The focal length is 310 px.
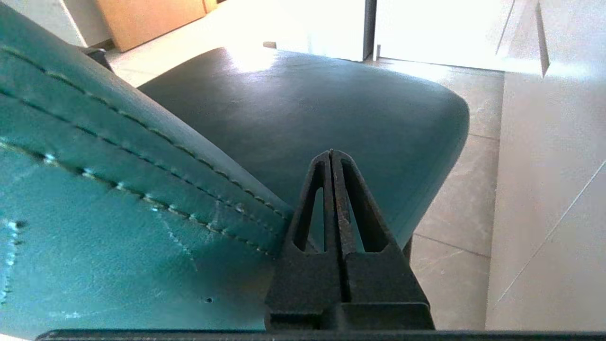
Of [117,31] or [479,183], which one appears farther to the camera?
[117,31]

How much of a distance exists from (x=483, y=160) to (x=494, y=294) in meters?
0.541

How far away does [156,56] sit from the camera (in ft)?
7.257

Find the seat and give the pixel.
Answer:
[331, 109]

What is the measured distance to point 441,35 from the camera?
162.3cm

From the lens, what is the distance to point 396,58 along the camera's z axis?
1.828m

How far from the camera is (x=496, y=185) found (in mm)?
994

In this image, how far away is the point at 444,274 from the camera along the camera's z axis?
0.806m

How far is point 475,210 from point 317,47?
138.4 cm

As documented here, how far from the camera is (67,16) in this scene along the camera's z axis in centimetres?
189.8

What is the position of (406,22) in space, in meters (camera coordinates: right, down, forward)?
(0.563, -0.833, 1.660)

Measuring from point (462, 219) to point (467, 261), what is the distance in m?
0.149

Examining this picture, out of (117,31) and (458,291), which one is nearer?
(458,291)

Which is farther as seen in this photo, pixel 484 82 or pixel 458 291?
pixel 484 82

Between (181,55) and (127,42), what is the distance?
1.565 ft

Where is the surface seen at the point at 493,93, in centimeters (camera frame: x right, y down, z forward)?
(88.6, -37.4, 141.1)

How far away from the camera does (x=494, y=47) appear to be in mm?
1530

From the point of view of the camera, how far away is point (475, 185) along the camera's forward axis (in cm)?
101.0
